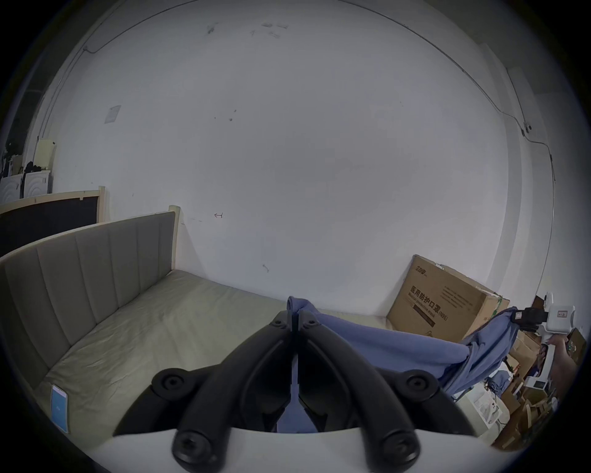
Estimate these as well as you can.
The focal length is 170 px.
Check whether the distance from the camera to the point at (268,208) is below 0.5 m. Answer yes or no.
no
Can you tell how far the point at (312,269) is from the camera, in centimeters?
99.8 cm or so.
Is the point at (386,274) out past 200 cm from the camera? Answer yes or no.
no
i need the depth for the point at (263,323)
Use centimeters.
Depth: 74.9 cm.
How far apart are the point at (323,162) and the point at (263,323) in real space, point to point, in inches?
~34.3 in
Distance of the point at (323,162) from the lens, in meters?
0.872 m or so.
